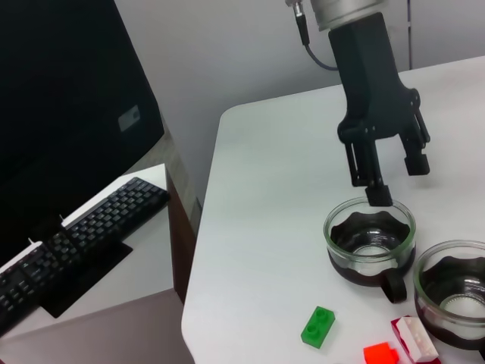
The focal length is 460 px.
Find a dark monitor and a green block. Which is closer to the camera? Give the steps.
Dark monitor: pixel (61, 114), depth ~ 72.6 cm
Green block: pixel (318, 325), depth ~ 37.6 cm
Comparison: 37.6 < 72.6
Closer to the camera: green block
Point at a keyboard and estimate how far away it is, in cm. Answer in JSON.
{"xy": [84, 235], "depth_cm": 83.6}
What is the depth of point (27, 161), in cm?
70.2
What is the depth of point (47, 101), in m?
0.70
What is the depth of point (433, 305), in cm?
33.4
